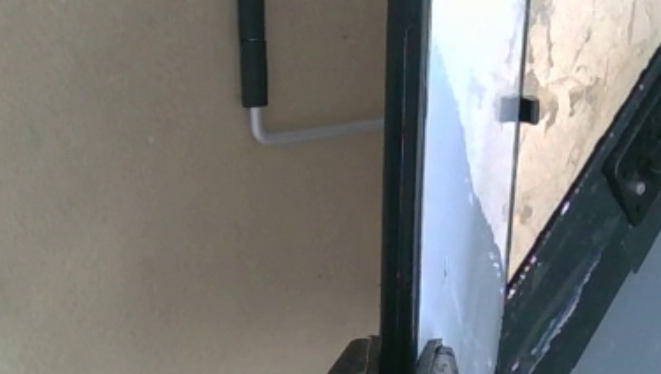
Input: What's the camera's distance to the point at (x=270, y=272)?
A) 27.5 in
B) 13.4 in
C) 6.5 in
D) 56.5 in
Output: B
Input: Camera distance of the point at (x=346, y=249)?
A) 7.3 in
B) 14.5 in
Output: B
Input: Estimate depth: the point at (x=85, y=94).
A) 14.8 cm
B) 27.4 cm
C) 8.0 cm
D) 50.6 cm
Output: B
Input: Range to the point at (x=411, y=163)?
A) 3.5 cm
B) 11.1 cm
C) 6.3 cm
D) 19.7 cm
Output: B
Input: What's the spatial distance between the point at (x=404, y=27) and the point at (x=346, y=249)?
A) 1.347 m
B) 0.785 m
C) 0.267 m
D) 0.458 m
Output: C
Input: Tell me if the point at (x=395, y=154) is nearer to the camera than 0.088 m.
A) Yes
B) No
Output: B
